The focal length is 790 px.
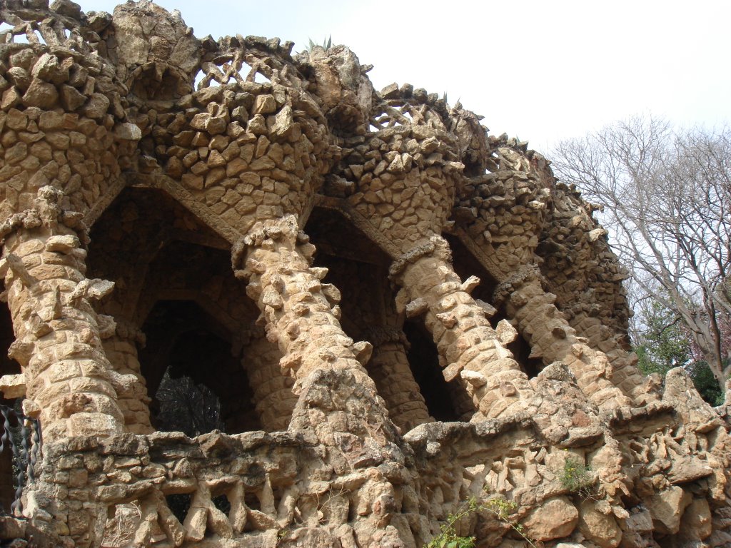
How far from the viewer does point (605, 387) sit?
855 centimetres

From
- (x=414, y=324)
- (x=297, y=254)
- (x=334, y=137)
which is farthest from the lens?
(x=414, y=324)

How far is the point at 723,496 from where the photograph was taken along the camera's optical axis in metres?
6.41

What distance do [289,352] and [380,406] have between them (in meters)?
1.81

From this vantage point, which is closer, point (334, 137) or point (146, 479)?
point (146, 479)

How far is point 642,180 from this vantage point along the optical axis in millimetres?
15055

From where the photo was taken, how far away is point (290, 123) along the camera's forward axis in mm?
7375

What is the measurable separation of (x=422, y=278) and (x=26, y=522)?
225 inches

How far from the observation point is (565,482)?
5.38 metres

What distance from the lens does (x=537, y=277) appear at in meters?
9.96

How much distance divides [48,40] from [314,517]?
469cm

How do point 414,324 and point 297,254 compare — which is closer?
point 297,254

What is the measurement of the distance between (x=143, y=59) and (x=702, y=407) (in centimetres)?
605

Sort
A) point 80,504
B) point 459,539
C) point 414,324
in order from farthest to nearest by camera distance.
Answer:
1. point 414,324
2. point 459,539
3. point 80,504

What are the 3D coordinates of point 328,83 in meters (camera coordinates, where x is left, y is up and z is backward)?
(0.42, 2.12, -8.79)

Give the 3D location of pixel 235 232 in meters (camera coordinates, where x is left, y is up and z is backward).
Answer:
(1.22, 0.39, -7.43)

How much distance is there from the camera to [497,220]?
10125 mm

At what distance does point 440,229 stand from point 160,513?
578 centimetres

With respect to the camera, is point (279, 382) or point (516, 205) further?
point (516, 205)

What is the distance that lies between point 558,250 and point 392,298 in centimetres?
273

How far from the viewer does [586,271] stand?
39.0 feet

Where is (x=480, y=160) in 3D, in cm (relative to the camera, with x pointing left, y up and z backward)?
(-154, 152, -1055)

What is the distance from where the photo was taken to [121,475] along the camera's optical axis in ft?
12.0
